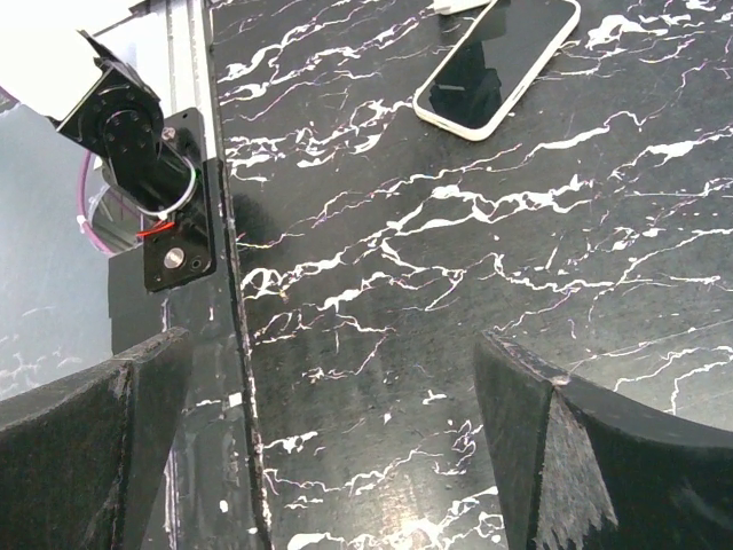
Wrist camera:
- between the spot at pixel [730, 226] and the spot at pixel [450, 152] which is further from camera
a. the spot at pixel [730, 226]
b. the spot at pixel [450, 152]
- b. the spot at pixel [450, 152]
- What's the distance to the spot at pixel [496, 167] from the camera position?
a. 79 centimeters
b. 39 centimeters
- b. 39 centimeters
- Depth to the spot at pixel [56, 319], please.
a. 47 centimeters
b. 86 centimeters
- a. 47 centimeters
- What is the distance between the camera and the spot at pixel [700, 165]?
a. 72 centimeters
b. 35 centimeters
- b. 35 centimeters
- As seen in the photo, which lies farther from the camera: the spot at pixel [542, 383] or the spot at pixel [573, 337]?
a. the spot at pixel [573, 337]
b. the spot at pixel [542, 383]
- a. the spot at pixel [573, 337]
